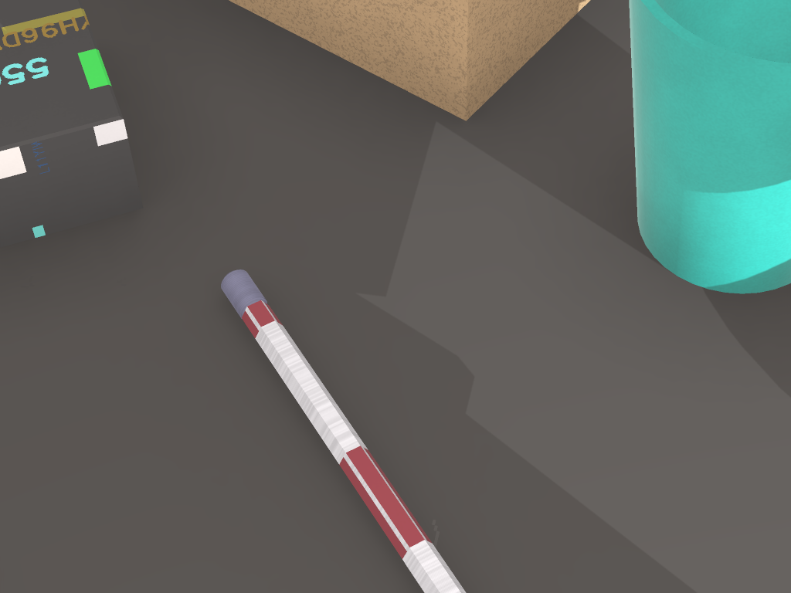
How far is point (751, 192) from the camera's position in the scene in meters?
0.382

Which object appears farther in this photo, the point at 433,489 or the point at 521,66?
the point at 521,66

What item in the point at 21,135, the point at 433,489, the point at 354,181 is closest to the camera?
the point at 433,489

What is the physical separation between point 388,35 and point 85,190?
0.103 metres

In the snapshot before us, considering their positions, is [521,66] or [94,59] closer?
[94,59]

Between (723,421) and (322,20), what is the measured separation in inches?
7.07

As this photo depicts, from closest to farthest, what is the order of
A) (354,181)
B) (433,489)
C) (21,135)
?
(433,489), (21,135), (354,181)

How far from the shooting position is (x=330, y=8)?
0.472 m

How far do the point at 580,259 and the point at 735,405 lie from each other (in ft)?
0.204

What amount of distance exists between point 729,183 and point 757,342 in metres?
0.052

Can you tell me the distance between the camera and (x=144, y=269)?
17.00 inches

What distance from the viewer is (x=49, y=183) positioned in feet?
1.397

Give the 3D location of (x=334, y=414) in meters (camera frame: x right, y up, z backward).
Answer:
(-0.015, -0.030, -0.390)

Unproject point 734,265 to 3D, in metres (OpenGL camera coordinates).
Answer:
(0.091, 0.008, -0.410)

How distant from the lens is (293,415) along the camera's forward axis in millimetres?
399

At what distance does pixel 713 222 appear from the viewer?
39.8 centimetres

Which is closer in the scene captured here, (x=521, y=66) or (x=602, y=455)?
(x=602, y=455)

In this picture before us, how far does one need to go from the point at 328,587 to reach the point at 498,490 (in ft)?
0.162

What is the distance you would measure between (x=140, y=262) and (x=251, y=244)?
0.103 feet

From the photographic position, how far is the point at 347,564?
1.218ft

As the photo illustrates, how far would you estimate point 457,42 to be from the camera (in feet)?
1.456

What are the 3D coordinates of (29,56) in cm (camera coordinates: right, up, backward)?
(-10.3, 6.8, -43.4)

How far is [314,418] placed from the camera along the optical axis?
0.392 meters
